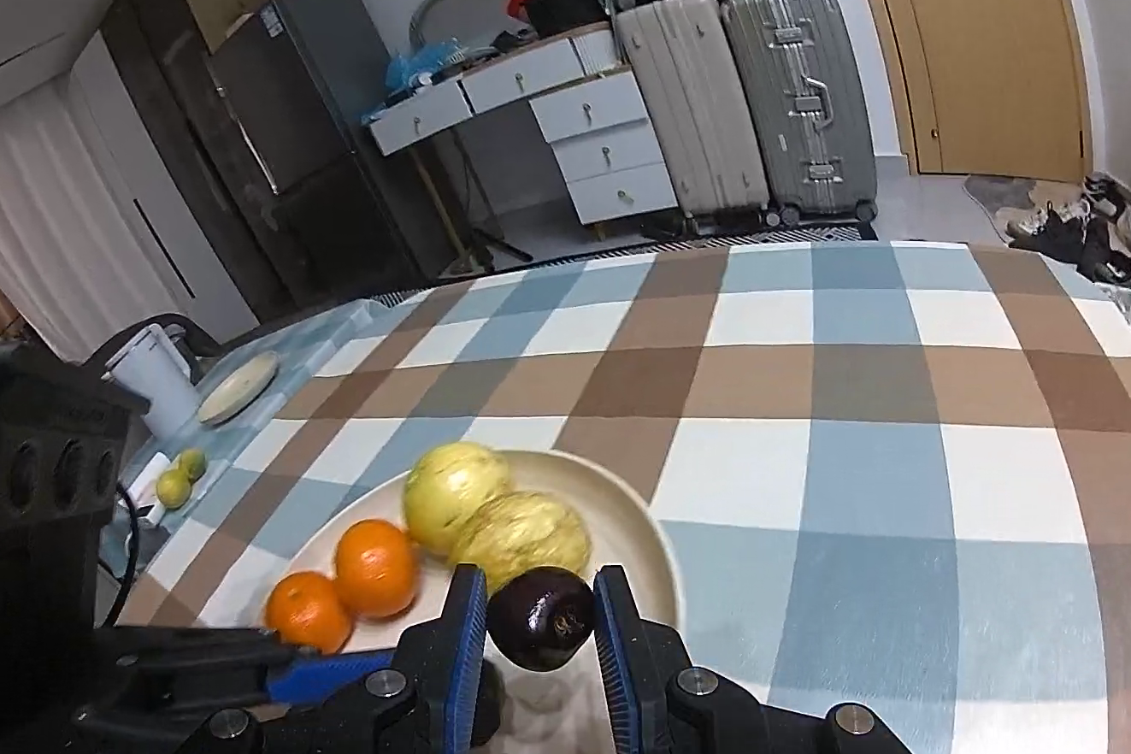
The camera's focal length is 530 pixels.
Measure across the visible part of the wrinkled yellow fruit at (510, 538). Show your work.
Actual size ≈ 5.2 cm
Edges: (449, 550), (585, 524)
Size in the image = sqrt((585 - 449)^2 + (550 - 524)^2) = 138 px
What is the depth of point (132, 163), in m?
2.17
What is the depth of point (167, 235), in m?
2.51
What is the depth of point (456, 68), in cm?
162.9
